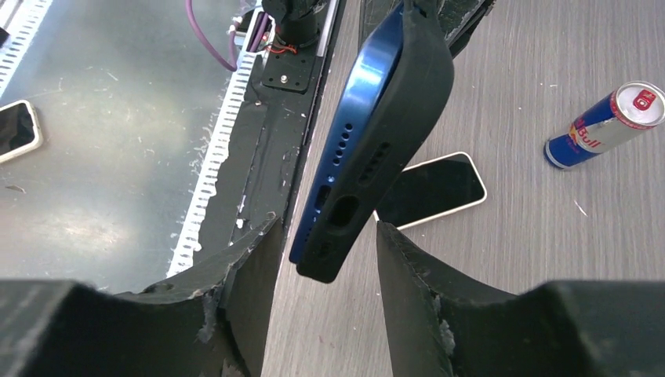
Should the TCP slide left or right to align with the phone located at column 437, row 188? Right.
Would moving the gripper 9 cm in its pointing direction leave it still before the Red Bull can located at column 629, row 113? Yes.
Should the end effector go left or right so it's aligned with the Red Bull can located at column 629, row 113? Right.
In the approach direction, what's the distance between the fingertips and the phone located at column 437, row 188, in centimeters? ~20.6 cm.
